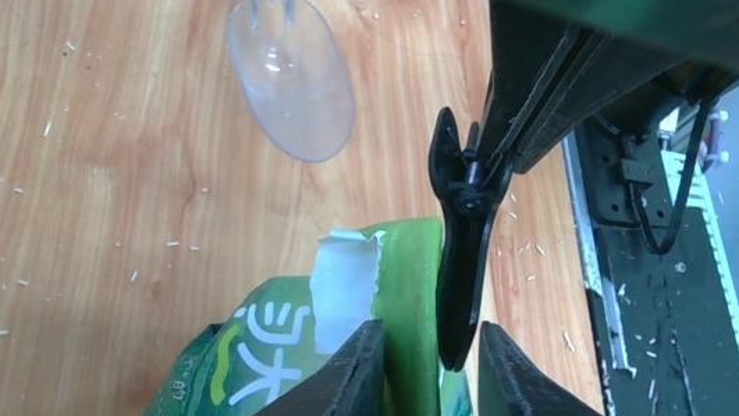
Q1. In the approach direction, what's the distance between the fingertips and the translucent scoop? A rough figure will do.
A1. approximately 26 cm

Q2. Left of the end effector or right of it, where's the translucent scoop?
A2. left

